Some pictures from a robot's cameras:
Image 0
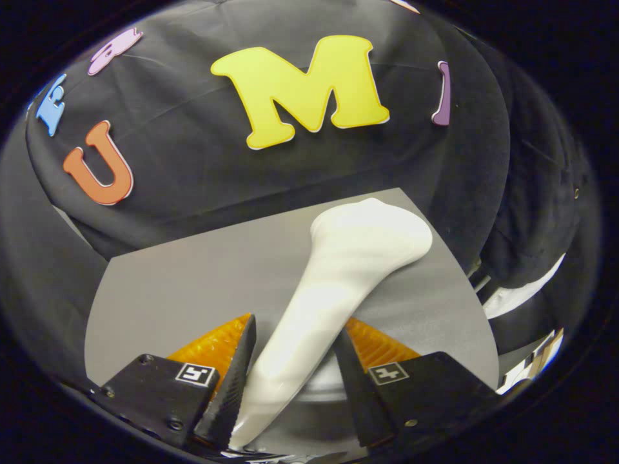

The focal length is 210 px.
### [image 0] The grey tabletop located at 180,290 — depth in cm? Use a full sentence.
Relative to the camera, the grey tabletop located at 180,290 sits at a depth of 18.3 centimeters.

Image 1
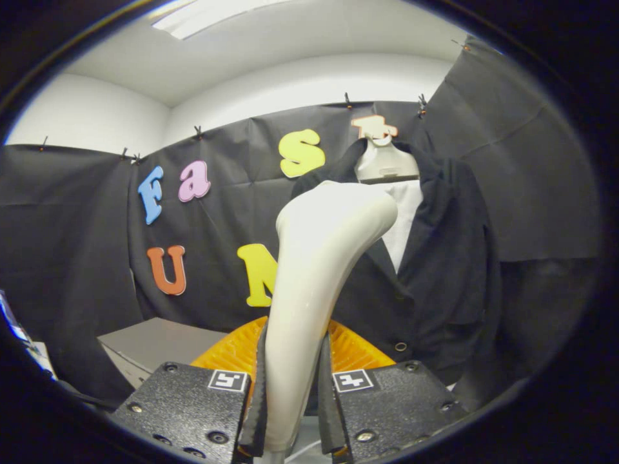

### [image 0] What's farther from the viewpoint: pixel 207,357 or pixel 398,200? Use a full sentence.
Comparing how far pixel 207,357 and pixel 398,200 are from the camera, the farther is pixel 398,200.

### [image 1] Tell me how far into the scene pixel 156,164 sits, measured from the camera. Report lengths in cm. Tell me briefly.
The z-distance from the camera to pixel 156,164 is 94.0 centimeters.

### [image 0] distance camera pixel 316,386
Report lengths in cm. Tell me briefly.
Pixel 316,386 is at a depth of 10.3 centimeters.

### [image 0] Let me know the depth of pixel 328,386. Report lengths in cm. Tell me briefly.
The distance between the lens and pixel 328,386 is 10.2 centimeters.

